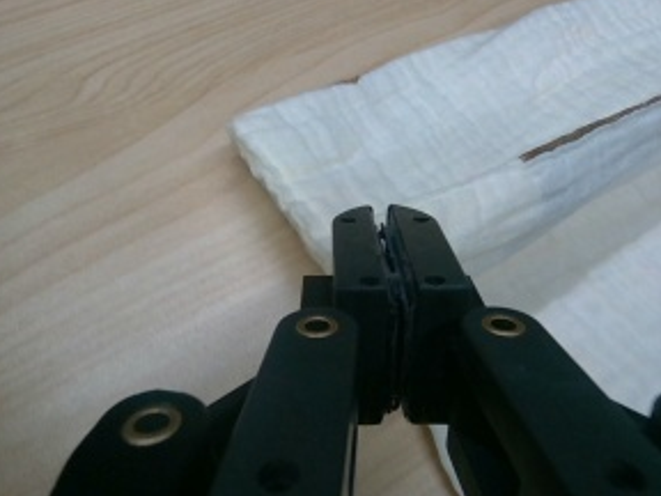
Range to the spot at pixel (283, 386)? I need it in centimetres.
6.3 cm
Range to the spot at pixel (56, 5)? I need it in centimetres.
21.0 cm
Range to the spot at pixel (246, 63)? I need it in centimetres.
19.9 cm
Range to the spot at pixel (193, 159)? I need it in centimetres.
17.1 cm
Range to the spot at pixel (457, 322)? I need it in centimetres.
8.2 cm
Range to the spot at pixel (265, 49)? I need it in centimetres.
20.4 cm
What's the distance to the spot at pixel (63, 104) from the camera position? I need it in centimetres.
18.1 cm
